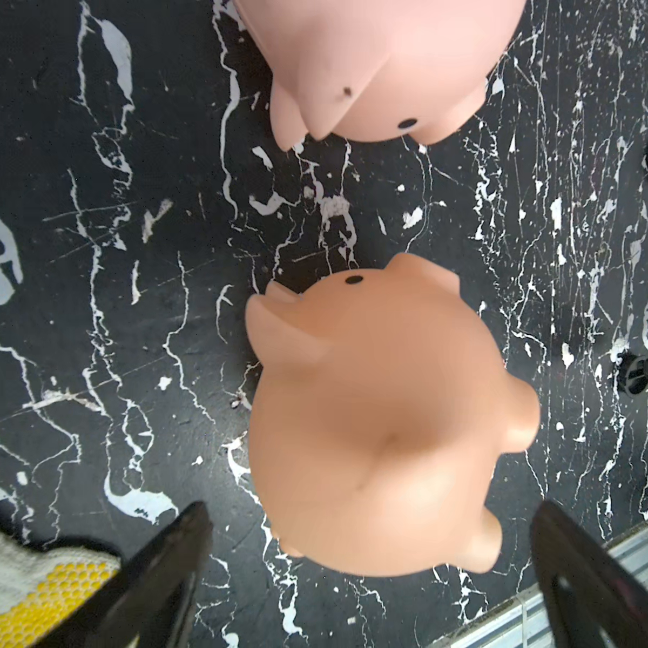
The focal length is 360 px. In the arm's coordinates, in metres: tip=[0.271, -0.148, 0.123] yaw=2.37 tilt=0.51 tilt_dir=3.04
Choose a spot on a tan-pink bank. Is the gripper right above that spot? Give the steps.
Tan-pink bank: at (391, 408)
Spot straight below the gripper: (354, 488)
Error right in the picture ≈ 0.013 m
Error up in the picture ≈ 0.021 m
Picture right, in the arm's axes = (cos(yaw), sin(yaw)) = (cos(2.37), sin(2.37)) = (-0.717, 0.697)
Picture up, in the arm's axes = (-sin(yaw), cos(yaw)) = (-0.697, -0.717)
Move = error right · picture right + error up · picture up = 0.013 · (-0.717, 0.697) + 0.021 · (-0.697, -0.717) = (-0.024, -0.006) m
New position = tip + move = (0.271, -0.148) + (-0.024, -0.006) = (0.247, -0.154) m
Distance to move = √((-0.024)² + (-0.006)²) = 0.025 m
Lined up (within 0.02 m)? 0.025 ≥ 0.02, so no
